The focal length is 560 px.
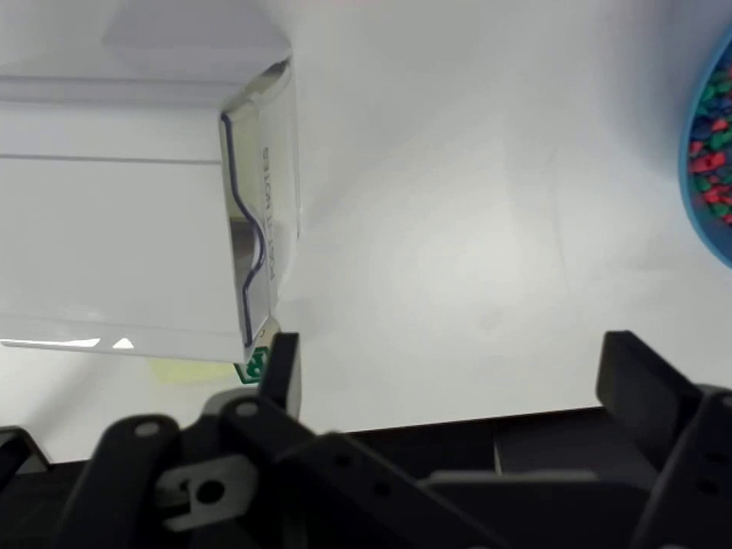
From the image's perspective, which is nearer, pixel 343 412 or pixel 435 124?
pixel 435 124

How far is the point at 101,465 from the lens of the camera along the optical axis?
0.313ft

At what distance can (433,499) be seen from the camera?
8.1 cm

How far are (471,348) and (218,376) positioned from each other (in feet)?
0.637

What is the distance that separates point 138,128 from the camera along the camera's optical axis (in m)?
0.193

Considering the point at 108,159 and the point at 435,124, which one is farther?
the point at 435,124

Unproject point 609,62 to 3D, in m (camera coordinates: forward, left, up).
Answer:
(0.294, -0.125, 0.109)

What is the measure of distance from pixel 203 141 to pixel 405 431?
0.321 metres

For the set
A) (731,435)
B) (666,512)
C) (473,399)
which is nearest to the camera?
(666,512)

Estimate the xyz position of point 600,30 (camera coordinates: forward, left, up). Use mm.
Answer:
(287, -118, 123)

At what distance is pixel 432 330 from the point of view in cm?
39.2

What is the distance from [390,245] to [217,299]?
15.6cm

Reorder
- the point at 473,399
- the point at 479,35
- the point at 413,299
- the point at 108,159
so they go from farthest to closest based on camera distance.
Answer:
the point at 473,399 > the point at 413,299 > the point at 479,35 > the point at 108,159

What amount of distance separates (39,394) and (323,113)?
35.1 centimetres

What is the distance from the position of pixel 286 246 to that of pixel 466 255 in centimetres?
11.7

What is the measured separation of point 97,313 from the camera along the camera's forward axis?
0.771 feet

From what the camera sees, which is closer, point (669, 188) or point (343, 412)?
point (669, 188)

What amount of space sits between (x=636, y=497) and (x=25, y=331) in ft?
0.811

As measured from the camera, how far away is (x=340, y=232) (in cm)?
35.8

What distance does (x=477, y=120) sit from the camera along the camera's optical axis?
314 mm

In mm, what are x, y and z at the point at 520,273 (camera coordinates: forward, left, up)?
(363, -99, 1)

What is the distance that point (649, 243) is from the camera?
1.130 feet

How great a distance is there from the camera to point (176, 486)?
0.104 metres
